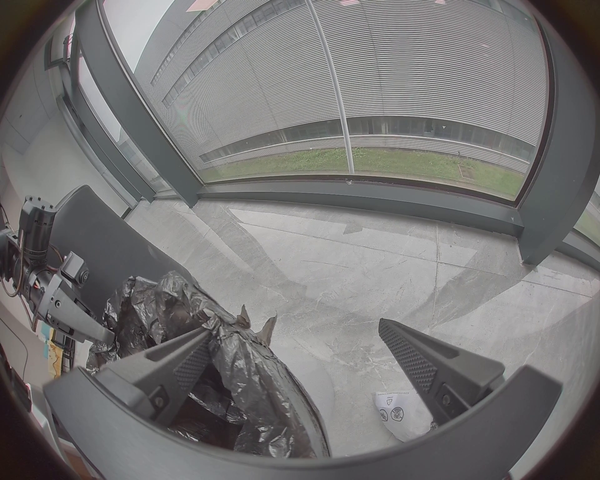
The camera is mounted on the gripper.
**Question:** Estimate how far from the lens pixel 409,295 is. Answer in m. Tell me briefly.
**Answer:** The camera sees pixel 409,295 at a depth of 0.281 m.

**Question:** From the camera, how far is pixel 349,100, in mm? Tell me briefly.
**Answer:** Pixel 349,100 is at a depth of 287 mm.

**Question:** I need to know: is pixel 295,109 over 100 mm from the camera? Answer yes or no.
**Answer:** Yes.

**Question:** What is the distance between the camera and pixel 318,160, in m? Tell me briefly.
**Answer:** The range from the camera to pixel 318,160 is 0.470 m.

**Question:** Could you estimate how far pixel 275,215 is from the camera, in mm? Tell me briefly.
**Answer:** In camera coordinates, pixel 275,215 has a depth of 554 mm.

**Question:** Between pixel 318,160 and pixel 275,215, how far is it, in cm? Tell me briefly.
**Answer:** Measured in 3D, the distance from pixel 275,215 to pixel 318,160 is 23.0 cm.

